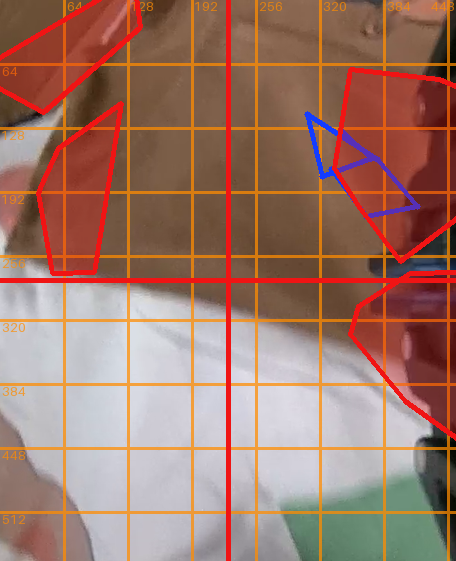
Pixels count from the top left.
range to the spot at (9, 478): 259 mm
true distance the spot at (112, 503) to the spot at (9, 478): 77 mm
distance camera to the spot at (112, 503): 227 mm
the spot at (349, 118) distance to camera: 221 mm
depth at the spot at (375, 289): 184 mm
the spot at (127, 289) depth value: 257 mm
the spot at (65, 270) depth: 257 mm
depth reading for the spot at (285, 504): 177 mm
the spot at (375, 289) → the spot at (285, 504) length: 88 mm
